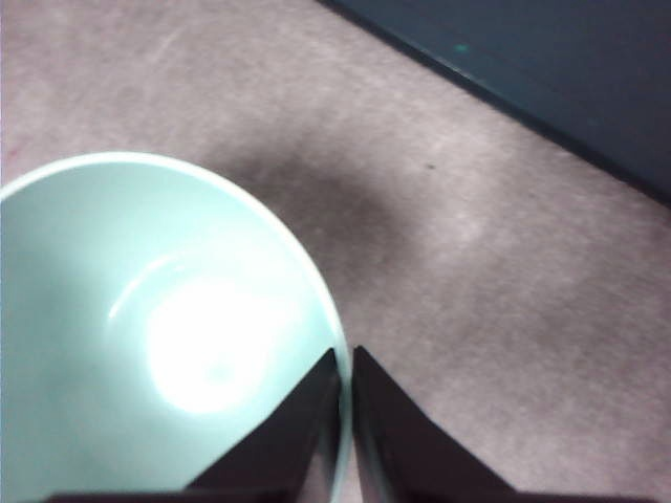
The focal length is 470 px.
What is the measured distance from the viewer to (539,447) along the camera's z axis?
0.153 m

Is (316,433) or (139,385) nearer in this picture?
(316,433)

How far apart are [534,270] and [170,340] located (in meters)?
0.130

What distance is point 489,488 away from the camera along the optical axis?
66 mm

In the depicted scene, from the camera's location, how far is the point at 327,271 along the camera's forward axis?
0.165 m

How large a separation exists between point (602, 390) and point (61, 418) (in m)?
0.175

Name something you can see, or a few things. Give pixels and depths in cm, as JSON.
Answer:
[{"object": "tray", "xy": [544, 52], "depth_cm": 15.5}, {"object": "teal bowl", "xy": [158, 335], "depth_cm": 17.3}]

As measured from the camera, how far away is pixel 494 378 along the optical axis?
0.156m

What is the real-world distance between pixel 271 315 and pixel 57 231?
0.071m

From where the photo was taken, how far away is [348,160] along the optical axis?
0.166m

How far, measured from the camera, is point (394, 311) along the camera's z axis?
0.161 meters

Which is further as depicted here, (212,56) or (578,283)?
(212,56)

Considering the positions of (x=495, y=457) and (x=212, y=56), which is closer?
(x=495, y=457)

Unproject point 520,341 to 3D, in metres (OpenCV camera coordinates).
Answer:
(0.058, 0.030, 0.155)

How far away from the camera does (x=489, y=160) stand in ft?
0.523

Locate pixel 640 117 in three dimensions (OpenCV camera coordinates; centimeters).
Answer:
(9.3, -4.2, 15.0)

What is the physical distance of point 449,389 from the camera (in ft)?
0.517

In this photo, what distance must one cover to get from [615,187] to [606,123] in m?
0.021
